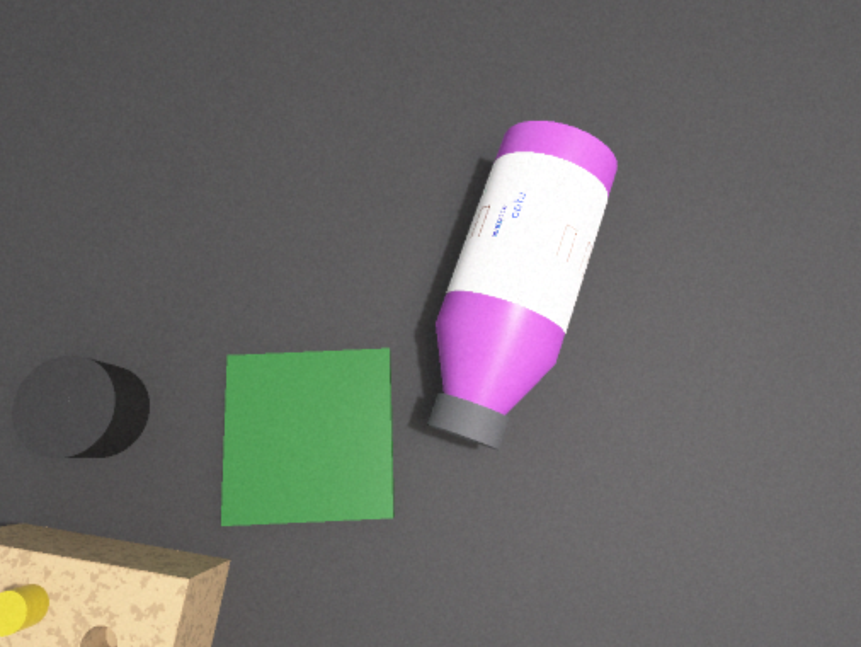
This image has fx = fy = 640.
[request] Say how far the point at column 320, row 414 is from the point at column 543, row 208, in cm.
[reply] 13 centimetres
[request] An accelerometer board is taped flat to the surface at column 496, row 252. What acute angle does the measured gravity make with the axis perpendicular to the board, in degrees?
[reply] 26°
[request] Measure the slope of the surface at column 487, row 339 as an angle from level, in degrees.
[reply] 27°
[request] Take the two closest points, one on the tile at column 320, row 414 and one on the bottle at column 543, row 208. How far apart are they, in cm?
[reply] 2 centimetres
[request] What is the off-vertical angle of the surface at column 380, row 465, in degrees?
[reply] 90°
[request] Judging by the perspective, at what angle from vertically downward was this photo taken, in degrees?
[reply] 12°
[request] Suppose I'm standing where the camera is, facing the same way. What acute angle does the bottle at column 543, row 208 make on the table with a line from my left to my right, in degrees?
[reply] 70°
